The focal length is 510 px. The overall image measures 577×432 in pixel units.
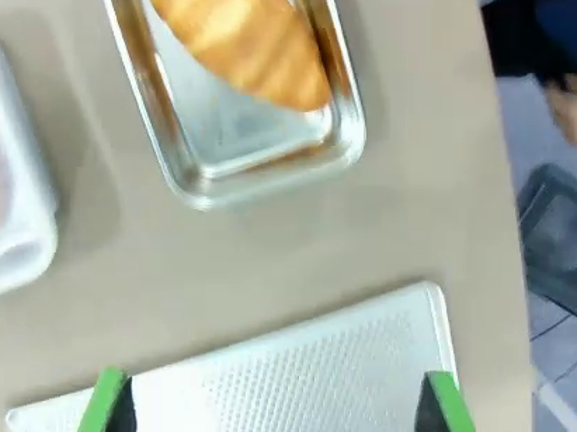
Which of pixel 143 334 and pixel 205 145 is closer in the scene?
pixel 205 145

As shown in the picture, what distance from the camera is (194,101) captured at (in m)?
0.347

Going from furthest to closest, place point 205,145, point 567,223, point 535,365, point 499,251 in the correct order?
point 535,365 → point 567,223 → point 499,251 → point 205,145

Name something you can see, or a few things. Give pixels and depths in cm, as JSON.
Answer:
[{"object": "croissant", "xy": [237, 30], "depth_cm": 28.9}]

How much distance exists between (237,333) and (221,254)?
0.227 feet

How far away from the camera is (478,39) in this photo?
0.356 meters

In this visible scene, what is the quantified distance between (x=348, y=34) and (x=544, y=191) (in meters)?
1.176

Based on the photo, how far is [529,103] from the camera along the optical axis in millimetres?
1311

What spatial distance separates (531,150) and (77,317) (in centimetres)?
132.9

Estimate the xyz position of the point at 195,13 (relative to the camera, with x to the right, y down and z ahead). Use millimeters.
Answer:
(-55, -123, 288)

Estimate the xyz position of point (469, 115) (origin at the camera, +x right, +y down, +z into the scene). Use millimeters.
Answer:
(140, -79, 373)

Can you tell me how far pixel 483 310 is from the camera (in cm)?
42.4

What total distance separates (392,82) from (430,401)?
0.927 ft

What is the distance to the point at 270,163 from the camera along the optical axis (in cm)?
35.2

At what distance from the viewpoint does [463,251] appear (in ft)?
1.329

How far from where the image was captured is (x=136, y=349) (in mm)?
397

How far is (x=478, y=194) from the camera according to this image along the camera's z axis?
392 millimetres

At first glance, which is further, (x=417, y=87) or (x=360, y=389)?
(x=360, y=389)
